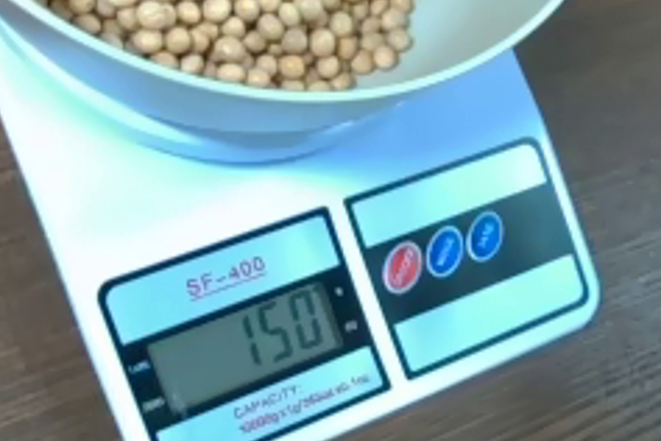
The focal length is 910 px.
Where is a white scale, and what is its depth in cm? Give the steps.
Location: (305, 288)
Endpoints: (50, 242), (516, 64)
Apparent span = √((516 − 50)² + (242 − 64)²) = 499 px
Physical span ≈ 15.0 cm
Depth = focal length × physical span ÷ apparent span = 910 × 15.0 ÷ 499 = 27.4 cm
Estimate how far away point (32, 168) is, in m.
0.235
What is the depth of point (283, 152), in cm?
24.5
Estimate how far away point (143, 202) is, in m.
0.241
